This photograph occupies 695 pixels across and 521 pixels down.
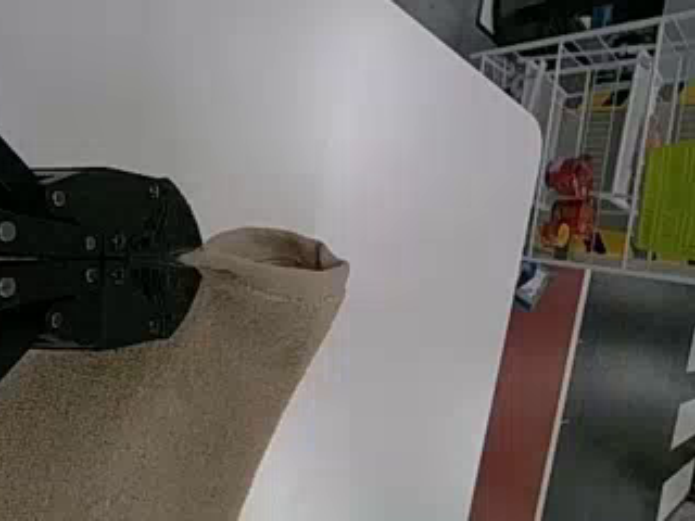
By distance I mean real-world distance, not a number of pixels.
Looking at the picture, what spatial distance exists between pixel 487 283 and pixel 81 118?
0.39 meters

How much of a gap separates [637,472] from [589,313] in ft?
8.43

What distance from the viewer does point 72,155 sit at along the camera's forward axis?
0.22m

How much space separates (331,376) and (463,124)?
254mm

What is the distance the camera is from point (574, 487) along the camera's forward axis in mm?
3332

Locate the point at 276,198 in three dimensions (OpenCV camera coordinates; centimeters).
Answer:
(-4.5, -4.0, 30.4)

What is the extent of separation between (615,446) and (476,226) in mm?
4335

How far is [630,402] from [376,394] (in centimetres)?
450.8

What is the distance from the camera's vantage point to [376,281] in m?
0.38

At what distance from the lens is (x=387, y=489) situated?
42.5 centimetres

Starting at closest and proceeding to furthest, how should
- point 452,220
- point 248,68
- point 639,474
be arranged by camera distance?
point 248,68 < point 452,220 < point 639,474

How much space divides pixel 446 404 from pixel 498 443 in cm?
228.3

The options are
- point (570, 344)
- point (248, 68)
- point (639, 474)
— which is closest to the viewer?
point (248, 68)

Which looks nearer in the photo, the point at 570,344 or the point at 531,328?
the point at 531,328

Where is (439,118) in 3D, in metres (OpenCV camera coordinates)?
(0.080, -0.123, 0.404)

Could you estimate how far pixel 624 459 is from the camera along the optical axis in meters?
4.14

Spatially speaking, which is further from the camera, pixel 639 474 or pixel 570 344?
pixel 639 474

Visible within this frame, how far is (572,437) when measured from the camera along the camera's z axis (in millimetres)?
3157

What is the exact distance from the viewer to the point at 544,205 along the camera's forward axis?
1.51 metres

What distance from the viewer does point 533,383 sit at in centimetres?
266.5

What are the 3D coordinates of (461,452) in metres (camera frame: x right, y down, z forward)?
(0.124, 0.208, 0.506)

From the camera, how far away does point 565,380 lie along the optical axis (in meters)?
2.96

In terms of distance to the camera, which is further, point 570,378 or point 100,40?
point 570,378
